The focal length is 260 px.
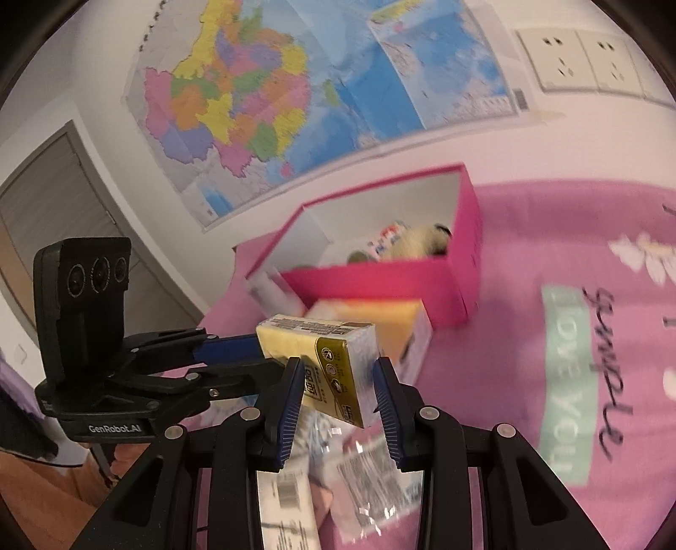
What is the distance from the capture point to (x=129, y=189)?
90.8 cm

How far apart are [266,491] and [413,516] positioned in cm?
11.8

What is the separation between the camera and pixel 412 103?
26.3cm

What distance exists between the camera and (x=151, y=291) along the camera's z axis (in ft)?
3.965

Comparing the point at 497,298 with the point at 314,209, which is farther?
the point at 314,209

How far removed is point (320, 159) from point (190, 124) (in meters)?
0.381

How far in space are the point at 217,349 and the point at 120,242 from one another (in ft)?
0.358

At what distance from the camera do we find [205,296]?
1.357 meters

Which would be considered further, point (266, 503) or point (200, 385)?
point (266, 503)

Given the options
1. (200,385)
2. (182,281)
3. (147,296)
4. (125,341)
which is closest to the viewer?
(200,385)

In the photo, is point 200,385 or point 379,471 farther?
point 379,471

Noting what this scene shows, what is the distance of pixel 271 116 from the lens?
36.5 centimetres

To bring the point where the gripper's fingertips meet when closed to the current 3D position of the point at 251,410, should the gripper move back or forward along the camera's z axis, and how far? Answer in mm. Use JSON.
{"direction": "back", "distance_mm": 53}

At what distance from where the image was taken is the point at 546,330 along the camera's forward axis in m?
0.172

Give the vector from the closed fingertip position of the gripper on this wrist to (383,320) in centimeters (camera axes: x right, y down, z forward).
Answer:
(3.6, -1.7, 9.0)

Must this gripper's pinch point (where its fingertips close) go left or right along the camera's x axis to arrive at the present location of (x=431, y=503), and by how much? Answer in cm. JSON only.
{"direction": "right", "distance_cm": 1.9}

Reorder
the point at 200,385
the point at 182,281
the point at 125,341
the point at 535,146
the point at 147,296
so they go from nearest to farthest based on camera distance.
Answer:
the point at 200,385
the point at 125,341
the point at 535,146
the point at 147,296
the point at 182,281

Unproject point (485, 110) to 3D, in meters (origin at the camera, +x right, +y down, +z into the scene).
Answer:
(0.180, -0.231, 0.222)

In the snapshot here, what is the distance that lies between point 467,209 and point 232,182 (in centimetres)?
53.2

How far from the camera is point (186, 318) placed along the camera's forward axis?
1.374m

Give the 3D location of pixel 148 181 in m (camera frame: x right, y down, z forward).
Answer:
(-0.760, -0.462, 0.748)

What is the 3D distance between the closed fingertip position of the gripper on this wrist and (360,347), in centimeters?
2.6

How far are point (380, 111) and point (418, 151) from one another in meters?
0.080

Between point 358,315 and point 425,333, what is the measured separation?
6.6 centimetres

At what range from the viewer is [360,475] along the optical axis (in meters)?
0.169

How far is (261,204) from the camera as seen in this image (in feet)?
1.836

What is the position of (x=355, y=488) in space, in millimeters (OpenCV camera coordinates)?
(12, 147, 163)
